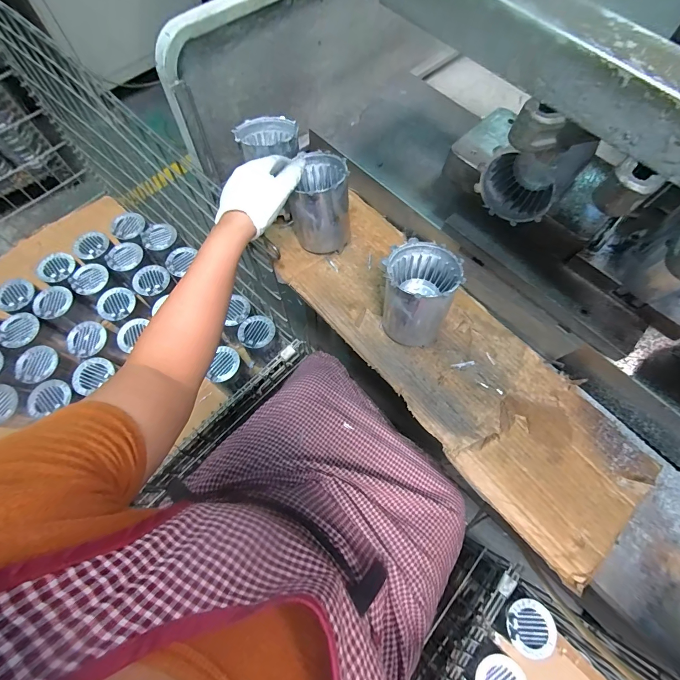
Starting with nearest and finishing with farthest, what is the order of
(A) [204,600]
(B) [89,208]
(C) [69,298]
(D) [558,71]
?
(A) [204,600] → (D) [558,71] → (C) [69,298] → (B) [89,208]

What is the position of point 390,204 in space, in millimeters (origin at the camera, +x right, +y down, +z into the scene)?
(87, -233, 589)

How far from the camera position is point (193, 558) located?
23.1 cm

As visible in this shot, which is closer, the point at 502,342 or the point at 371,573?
the point at 371,573

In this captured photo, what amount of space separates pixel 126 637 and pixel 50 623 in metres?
0.036

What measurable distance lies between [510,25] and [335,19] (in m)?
0.442

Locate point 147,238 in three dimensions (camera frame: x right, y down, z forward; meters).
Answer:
(-0.497, -0.262, 0.884)

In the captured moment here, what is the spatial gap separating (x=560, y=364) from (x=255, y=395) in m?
0.661

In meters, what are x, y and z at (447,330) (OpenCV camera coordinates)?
(0.164, -0.015, 0.522)

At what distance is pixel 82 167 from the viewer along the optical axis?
3.880 feet

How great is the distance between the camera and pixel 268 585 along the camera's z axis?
248mm

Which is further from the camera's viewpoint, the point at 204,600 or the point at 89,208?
the point at 89,208

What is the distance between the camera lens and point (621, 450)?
46.3cm

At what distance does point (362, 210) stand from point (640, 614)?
66.1 centimetres

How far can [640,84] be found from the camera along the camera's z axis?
217 millimetres

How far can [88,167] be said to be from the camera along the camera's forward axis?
1.156 metres

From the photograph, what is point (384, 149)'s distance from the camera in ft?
1.922

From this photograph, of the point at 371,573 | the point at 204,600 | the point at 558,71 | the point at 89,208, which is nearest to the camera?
the point at 204,600

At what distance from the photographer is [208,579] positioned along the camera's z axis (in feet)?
0.743

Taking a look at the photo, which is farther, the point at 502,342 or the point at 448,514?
the point at 448,514

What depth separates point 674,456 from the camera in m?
0.479

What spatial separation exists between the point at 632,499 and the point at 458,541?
265mm

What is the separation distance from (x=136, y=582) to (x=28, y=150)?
177.4 centimetres
